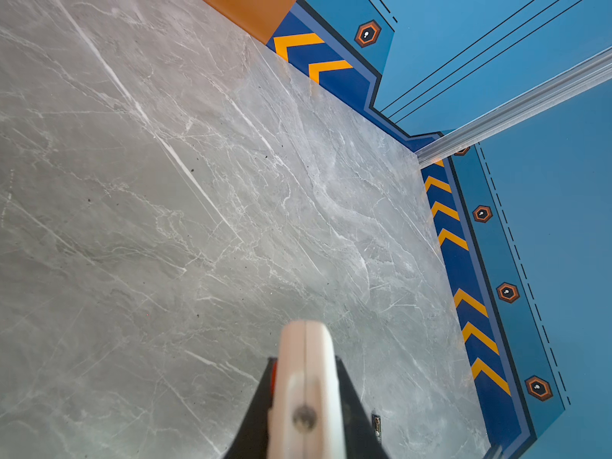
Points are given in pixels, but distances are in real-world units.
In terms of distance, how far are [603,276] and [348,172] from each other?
568 millimetres

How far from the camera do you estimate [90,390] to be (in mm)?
181

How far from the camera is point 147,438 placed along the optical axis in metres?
0.195

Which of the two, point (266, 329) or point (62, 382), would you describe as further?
point (266, 329)

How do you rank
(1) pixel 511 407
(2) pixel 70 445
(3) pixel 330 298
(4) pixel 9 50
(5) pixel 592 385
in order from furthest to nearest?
(1) pixel 511 407, (5) pixel 592 385, (3) pixel 330 298, (4) pixel 9 50, (2) pixel 70 445

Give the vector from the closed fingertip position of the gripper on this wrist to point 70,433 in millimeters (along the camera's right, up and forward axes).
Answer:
(-153, -76, 75)

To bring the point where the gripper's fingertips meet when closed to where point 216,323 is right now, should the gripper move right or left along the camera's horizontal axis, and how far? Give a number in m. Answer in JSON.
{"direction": "left", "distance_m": 0.086}

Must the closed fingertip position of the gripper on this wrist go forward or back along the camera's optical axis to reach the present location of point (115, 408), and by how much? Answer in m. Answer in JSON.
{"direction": "forward", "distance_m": 0.093}

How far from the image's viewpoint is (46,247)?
0.184 meters

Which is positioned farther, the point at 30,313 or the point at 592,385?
the point at 592,385

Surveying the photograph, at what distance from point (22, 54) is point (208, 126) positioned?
15.2 cm

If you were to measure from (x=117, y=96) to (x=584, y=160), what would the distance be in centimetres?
86.6

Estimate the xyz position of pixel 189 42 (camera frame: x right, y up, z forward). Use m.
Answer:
(-0.147, 0.220, 0.320)

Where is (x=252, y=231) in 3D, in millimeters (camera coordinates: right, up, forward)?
(-64, -2, 307)

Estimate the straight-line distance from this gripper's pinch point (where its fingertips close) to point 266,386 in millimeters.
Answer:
20

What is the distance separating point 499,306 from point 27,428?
0.825m

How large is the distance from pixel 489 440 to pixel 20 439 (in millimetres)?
801

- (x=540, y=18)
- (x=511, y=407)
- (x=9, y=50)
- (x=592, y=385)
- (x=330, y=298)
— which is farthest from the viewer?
(x=511, y=407)

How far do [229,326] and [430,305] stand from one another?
1.556 ft

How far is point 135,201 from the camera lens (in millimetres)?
231

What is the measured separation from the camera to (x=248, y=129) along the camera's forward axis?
0.348m

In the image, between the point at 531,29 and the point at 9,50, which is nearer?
the point at 9,50

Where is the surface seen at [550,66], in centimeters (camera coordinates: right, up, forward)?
(54.6, 33.8, 56.9)

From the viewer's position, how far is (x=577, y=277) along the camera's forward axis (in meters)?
0.562

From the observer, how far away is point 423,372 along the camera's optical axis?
0.476 metres

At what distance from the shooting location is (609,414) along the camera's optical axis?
0.510m

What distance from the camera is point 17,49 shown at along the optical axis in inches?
7.97
